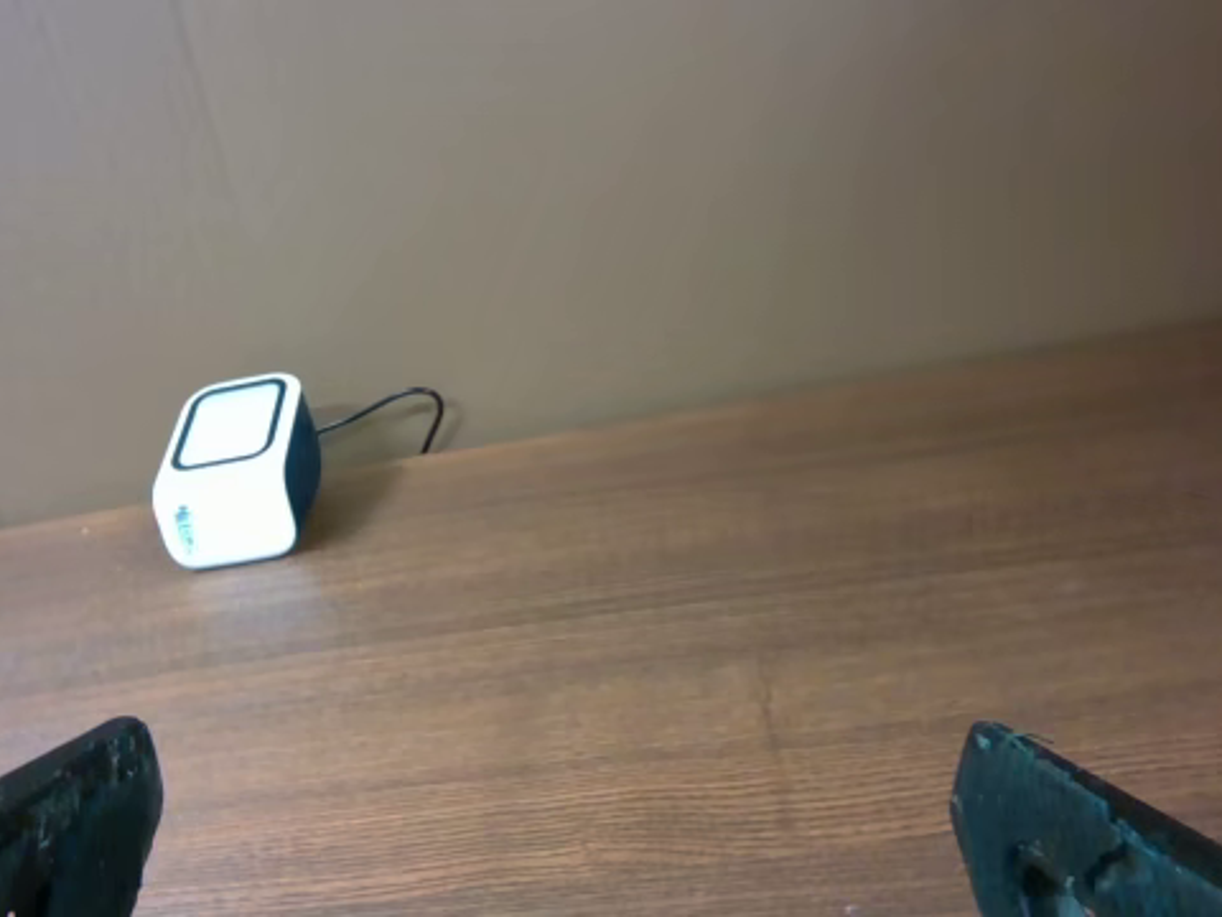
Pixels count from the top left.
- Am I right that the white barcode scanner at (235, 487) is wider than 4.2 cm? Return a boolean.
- true
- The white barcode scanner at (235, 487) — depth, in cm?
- The camera is 52.0 cm from the white barcode scanner at (235, 487).
